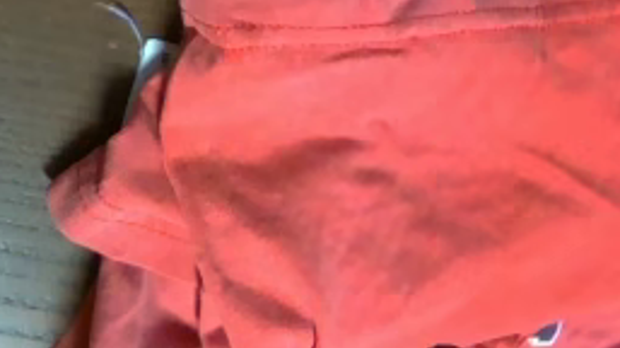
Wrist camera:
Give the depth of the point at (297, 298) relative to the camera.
244 mm
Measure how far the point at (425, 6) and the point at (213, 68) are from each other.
68 mm
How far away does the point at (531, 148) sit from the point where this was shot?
282 mm
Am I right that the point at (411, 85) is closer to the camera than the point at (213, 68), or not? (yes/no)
no
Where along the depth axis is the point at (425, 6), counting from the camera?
239 mm
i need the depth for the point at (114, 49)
219 mm
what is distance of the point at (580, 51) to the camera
277 mm
